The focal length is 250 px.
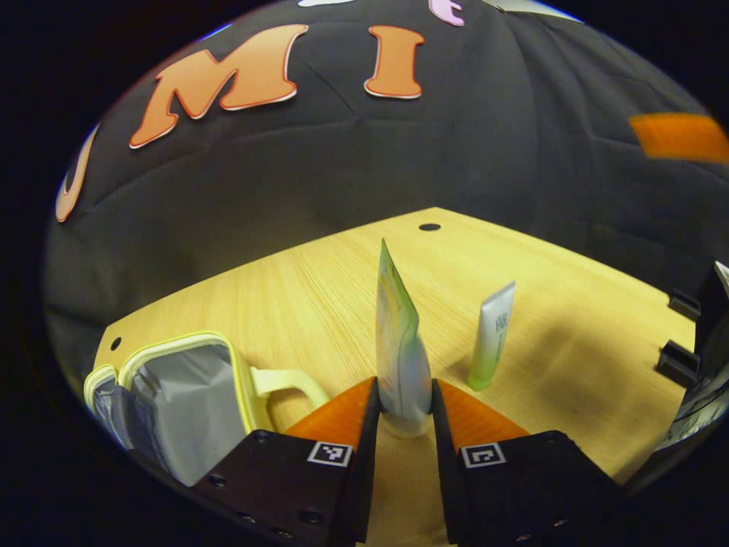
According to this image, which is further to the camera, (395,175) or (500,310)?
(395,175)

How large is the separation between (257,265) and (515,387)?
0.528 m

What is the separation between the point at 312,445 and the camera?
0.218 ft

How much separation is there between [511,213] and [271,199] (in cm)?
66.8

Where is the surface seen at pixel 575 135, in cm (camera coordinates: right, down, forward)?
(61.8, -50.9, 41.4)

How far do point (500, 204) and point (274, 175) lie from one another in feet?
2.036

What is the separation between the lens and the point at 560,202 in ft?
1.815

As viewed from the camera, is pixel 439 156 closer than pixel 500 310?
No

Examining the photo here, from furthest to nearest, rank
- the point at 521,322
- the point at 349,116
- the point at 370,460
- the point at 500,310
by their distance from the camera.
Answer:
1. the point at 349,116
2. the point at 521,322
3. the point at 500,310
4. the point at 370,460

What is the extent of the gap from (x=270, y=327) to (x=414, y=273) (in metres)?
0.236

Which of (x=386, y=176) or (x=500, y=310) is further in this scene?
(x=386, y=176)

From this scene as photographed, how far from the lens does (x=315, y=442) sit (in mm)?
69

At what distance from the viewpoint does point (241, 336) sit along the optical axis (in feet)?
1.002

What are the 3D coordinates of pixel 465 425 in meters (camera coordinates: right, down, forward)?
(0.041, 0.076, 0.080)

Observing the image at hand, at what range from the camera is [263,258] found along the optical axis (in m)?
0.544

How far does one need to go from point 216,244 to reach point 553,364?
63.8 centimetres

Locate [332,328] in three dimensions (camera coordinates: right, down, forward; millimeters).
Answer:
(-41, 78, 297)

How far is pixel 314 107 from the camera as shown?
40.2 cm

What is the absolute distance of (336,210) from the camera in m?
0.579

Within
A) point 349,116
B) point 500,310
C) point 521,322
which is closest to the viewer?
point 500,310

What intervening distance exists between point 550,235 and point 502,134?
1.329ft

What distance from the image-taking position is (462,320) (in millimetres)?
267

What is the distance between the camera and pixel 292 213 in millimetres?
535
